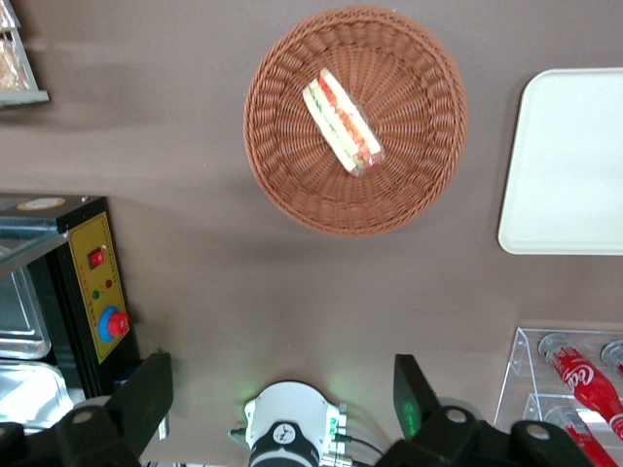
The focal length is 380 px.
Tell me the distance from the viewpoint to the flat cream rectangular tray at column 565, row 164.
~21.4 in
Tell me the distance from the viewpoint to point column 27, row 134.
~23.1 in
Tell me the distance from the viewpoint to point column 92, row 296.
~22.8 in
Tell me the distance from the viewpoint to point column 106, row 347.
~24.3 in
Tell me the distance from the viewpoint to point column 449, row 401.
~28.0 in
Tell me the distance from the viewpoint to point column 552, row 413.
~25.4 in
